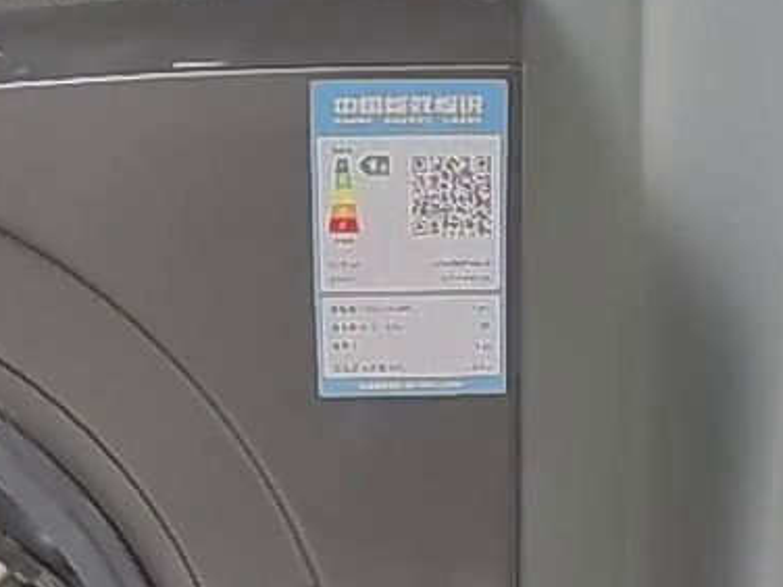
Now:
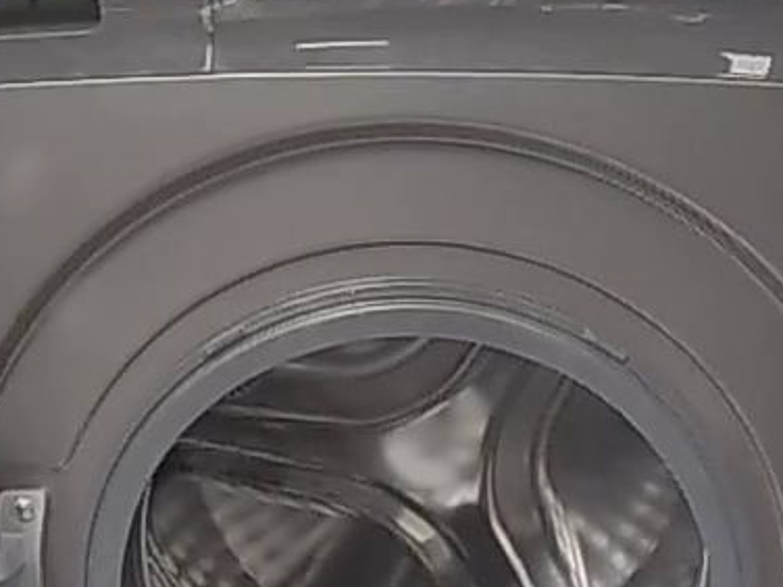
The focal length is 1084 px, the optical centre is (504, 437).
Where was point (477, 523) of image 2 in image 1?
hidden
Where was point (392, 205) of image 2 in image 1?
out of view
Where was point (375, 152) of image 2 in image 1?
out of view
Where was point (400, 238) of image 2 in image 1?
out of view
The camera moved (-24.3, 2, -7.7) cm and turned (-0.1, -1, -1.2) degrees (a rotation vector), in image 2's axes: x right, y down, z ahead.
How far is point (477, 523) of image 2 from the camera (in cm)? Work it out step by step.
Same point in image 1: hidden, so can't triangulate
Depth ≈ 79.6 cm
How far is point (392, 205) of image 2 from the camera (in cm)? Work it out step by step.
Same point in image 1: out of view, so can't triangulate
Depth ≈ 45.0 cm
